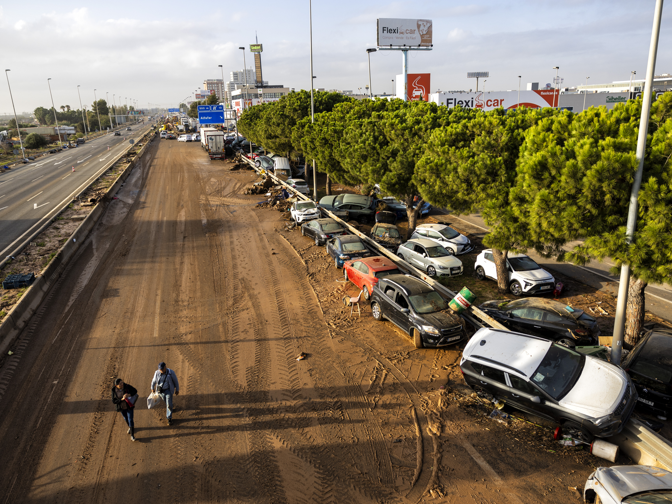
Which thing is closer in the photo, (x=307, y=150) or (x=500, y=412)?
(x=500, y=412)

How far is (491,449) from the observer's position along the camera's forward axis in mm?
7729

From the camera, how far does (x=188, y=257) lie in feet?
61.0

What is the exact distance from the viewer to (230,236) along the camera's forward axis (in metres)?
21.6

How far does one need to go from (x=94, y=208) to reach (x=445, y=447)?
26.1 meters

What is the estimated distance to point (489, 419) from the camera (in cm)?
861

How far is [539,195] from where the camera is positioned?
30.9 feet

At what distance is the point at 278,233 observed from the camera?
22457mm

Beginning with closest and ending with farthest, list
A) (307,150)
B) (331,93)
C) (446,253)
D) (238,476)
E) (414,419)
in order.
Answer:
(238,476), (414,419), (446,253), (307,150), (331,93)

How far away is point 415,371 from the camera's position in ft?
33.8

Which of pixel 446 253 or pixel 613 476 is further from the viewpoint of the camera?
pixel 446 253

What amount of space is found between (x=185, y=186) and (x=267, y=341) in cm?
2716

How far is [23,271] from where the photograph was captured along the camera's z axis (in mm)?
16781

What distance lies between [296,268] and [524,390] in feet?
36.1

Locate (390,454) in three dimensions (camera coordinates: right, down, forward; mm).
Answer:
(1056, 3874, 7682)

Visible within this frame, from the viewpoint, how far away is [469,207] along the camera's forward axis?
46.2ft

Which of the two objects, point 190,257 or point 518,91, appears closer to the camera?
point 190,257

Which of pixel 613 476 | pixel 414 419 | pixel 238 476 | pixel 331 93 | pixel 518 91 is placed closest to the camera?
pixel 613 476

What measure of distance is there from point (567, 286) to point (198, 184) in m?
30.4

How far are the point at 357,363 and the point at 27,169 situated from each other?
182 ft

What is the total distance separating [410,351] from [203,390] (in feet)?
18.1

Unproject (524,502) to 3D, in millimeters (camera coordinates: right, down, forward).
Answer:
(3113, 4124, 6541)

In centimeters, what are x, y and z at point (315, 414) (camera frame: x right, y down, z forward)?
(-45, 354, 879)
